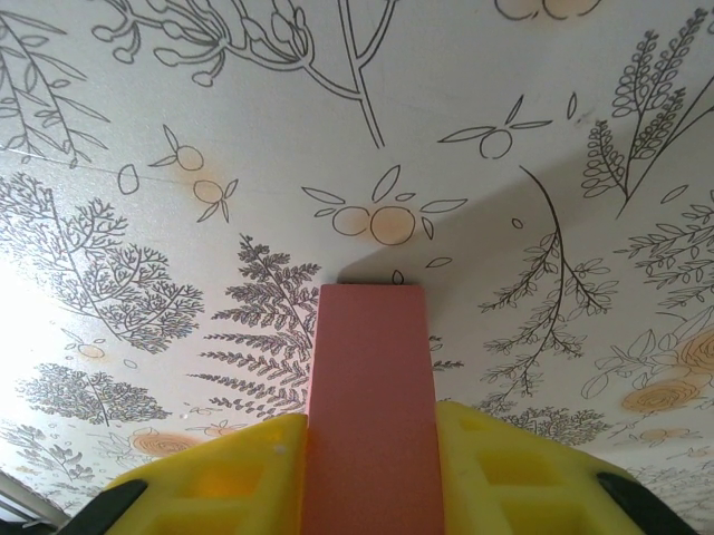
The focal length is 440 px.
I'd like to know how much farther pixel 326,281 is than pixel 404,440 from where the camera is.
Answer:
approximately 3.6 centimeters
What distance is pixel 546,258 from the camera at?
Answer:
approximately 11.3 centimeters
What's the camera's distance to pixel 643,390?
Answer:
approximately 16.8 centimeters
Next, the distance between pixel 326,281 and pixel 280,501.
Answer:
approximately 6.6 centimeters
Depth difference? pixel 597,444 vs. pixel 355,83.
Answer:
approximately 13.3 centimeters
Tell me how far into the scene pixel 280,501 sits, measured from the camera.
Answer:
approximately 6.3 centimeters
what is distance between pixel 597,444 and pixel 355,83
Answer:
approximately 21.5 centimeters
